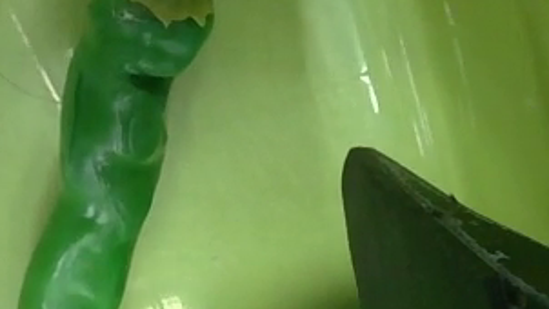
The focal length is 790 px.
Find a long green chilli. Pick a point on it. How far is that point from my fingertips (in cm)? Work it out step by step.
Where the fingertips would meet: pixel (146, 161), depth ≈ 14.9 cm
Long green chilli: pixel (148, 9), depth ≈ 13.6 cm
Forward = object depth - fingertip depth = 13.6 - 14.9 = -1.3 cm
Right of the fingertips ≈ 0.1 cm
Down from the fingertips ≈ -2.8 cm
Straight-line distance = √(forward² + right² + down²) = √((-1.3)² + 0.1² + (-2.8)²) = 3.1 cm
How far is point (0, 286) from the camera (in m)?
0.194
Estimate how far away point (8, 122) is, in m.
0.175
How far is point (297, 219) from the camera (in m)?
0.187
